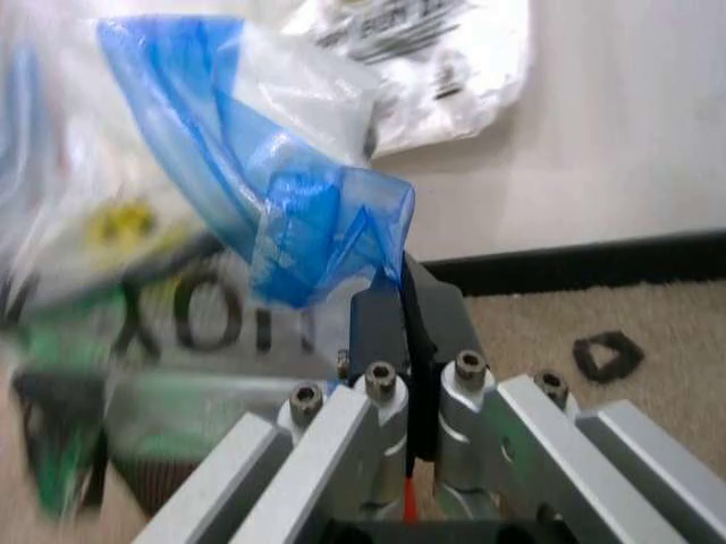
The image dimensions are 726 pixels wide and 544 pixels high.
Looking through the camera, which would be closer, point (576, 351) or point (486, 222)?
point (576, 351)

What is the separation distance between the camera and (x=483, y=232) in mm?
520

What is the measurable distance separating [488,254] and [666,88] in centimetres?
23.6

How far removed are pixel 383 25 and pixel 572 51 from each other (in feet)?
0.704

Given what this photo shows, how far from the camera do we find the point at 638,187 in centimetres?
43.0

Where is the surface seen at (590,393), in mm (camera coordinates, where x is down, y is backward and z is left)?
(90, -371, -233)

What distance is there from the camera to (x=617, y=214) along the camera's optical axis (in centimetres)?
44.8

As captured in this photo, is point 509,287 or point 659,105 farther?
point 509,287

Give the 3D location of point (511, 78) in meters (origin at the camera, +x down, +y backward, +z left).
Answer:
(-0.151, -0.375, -0.154)

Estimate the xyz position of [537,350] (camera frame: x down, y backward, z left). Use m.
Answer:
(0.068, -0.440, -0.212)

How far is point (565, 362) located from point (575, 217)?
0.481 ft

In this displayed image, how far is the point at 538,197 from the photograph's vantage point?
0.476 metres

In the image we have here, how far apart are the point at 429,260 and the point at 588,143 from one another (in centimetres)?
23.4

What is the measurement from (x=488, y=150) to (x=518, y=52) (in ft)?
0.405

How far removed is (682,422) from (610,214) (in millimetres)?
206

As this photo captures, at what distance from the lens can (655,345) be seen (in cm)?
38.5

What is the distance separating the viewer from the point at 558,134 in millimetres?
442

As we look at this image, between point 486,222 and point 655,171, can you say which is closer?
point 655,171

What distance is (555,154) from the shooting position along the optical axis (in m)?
0.451

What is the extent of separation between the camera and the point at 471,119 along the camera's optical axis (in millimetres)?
408

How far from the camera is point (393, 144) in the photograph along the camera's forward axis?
1.527 ft
